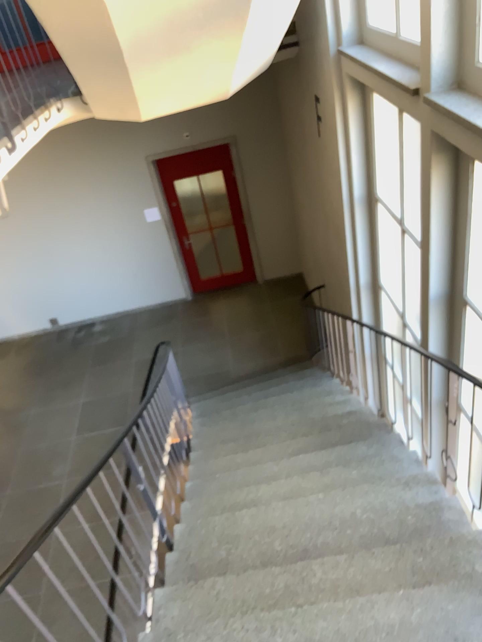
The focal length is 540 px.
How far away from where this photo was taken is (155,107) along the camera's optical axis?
4.45 meters

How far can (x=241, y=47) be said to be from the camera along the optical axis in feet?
12.2

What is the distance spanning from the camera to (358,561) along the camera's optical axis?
8.51ft

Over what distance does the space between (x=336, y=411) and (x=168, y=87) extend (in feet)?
9.81

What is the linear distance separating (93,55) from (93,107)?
1031 mm

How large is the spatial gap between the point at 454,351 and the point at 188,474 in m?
2.08

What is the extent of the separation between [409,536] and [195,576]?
108 centimetres

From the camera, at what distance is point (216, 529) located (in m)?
3.17

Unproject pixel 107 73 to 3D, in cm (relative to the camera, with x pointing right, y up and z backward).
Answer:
(-87, 159, -359)

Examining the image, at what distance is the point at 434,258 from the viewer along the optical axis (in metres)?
3.22

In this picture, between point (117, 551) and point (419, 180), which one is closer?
point (117, 551)

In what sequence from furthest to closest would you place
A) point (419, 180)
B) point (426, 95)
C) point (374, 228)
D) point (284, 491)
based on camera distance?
point (374, 228) > point (284, 491) > point (419, 180) > point (426, 95)

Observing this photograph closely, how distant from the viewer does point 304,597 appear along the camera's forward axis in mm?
2387

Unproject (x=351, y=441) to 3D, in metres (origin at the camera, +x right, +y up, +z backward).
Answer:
(0.83, -0.95, -4.06)

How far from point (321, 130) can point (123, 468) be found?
139 inches

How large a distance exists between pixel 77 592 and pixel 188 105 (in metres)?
3.77

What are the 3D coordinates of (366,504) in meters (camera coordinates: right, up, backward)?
(0.72, -1.08, -3.10)

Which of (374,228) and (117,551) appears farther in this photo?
(374,228)

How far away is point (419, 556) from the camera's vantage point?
2.53 meters

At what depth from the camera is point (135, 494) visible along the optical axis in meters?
2.60

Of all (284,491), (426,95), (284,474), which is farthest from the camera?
(284,474)

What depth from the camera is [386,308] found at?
461 cm
